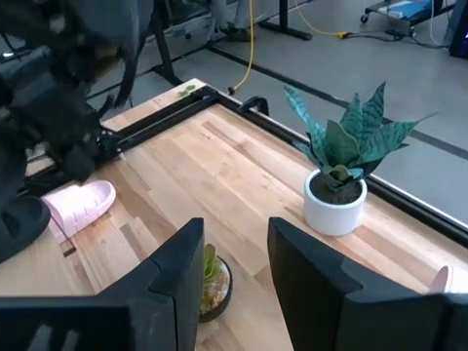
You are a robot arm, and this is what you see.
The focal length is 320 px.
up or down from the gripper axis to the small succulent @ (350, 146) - Down
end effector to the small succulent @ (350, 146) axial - 32 cm
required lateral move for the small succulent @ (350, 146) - Right
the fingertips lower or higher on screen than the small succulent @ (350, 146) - Lower
